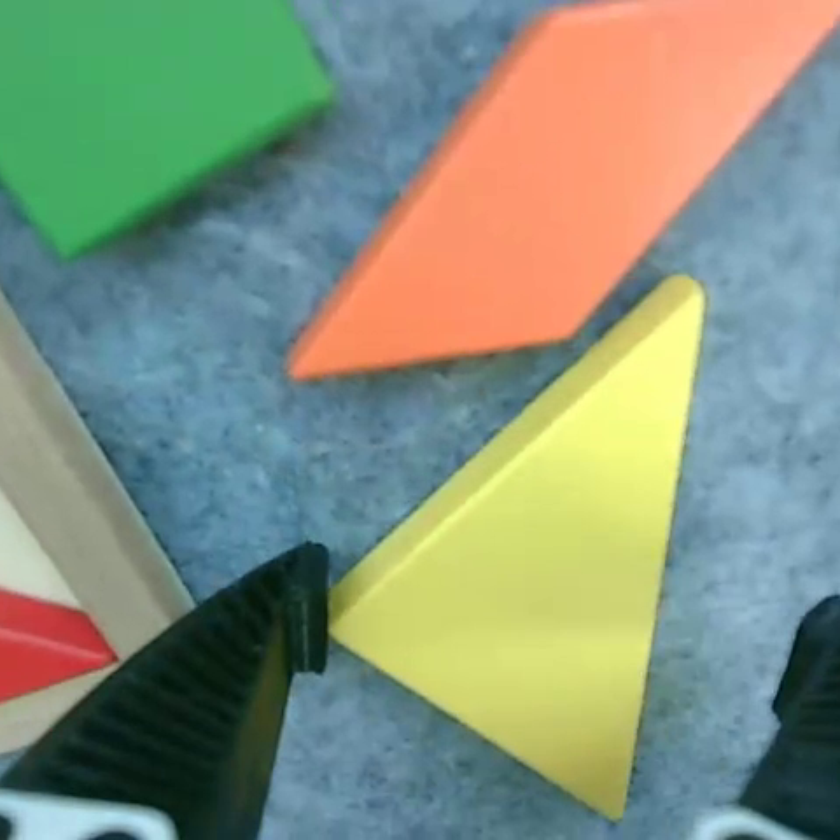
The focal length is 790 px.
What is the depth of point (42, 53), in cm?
7.6
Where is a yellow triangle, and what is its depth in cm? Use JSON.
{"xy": [539, 569], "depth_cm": 11.0}
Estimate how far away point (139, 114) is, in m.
0.079
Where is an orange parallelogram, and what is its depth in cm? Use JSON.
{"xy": [576, 177], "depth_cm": 8.4}
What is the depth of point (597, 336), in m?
0.103
